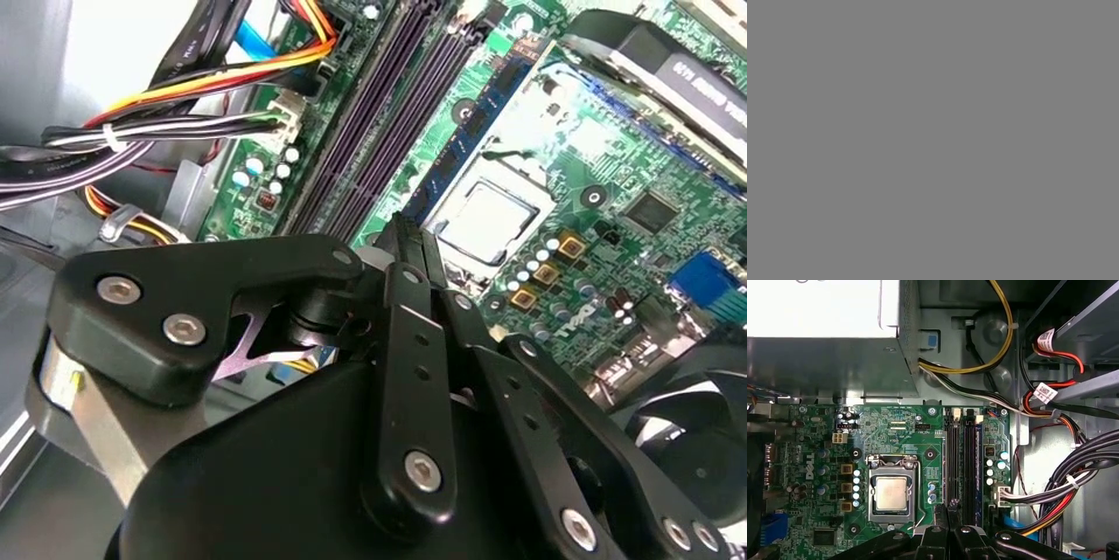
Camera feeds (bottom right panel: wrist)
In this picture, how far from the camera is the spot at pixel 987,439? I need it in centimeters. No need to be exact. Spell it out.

twenty-three centimetres

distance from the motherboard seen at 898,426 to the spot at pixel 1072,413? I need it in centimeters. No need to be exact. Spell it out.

sixteen centimetres

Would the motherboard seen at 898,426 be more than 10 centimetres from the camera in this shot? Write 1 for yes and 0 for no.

1

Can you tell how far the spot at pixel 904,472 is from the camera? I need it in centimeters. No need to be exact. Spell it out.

twenty-three centimetres

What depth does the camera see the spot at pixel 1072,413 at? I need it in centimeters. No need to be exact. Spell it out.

twenty-one centimetres

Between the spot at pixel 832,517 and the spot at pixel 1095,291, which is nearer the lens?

the spot at pixel 1095,291

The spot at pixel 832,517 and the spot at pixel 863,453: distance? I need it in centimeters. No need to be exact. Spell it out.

seven centimetres

